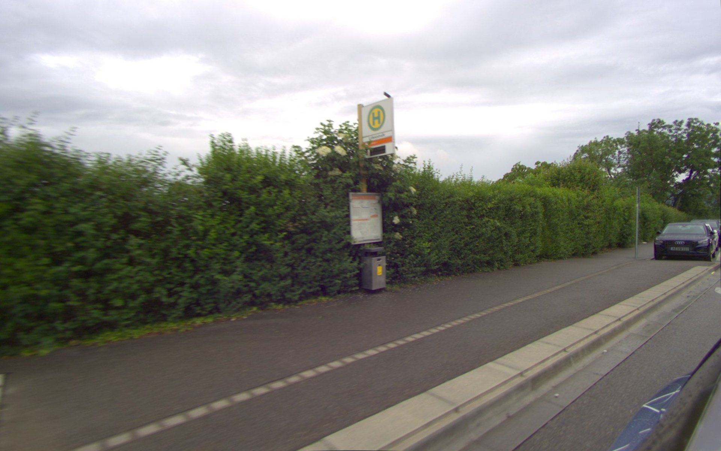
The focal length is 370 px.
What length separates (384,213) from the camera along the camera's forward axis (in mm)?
7415

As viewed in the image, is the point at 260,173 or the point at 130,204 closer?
the point at 130,204

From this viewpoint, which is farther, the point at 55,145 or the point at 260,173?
the point at 260,173

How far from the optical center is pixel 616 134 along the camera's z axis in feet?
192

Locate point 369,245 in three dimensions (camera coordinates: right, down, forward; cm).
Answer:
(25, 42, 682)

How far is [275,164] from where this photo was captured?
5.50 meters

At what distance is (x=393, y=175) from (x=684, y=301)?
6019mm

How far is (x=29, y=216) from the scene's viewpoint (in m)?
3.44

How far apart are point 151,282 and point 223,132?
2.13 m

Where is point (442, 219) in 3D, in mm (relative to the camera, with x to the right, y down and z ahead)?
(1900, -43, 8170)

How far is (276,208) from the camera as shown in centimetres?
539

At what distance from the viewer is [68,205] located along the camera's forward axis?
3.78m

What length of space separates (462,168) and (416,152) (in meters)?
3.67

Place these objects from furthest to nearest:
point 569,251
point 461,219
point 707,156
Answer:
point 707,156, point 569,251, point 461,219

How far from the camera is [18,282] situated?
3.54 m

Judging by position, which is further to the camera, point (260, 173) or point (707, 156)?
point (707, 156)

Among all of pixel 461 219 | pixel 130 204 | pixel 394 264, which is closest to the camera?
pixel 130 204

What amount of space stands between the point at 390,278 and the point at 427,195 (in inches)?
71.8

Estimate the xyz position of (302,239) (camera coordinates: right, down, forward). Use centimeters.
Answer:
(-84, 27, 587)

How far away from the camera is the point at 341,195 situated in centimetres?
640

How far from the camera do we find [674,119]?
4502cm

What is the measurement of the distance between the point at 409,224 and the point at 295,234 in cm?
260

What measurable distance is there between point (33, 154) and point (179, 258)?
5.95 feet
